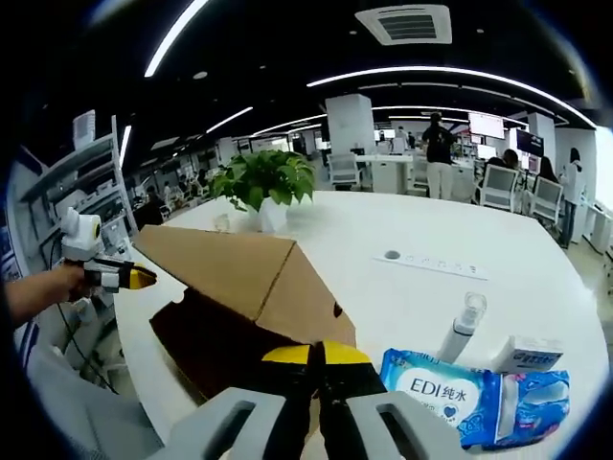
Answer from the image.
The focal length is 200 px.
measured depth of the small spray bottle at (462, 326) = 0.17 metres.
measured depth of the spot at (211, 131) = 5.08 metres.
the small spray bottle at (462, 326) distance from the spot at (433, 163) = 2.75 metres.
which nearer the spot at (212, 185) or the spot at (208, 227) = The spot at (212, 185).
the spot at (179, 154) camera depth = 4.76 metres.
depth at the spot at (170, 142) = 4.22 metres.
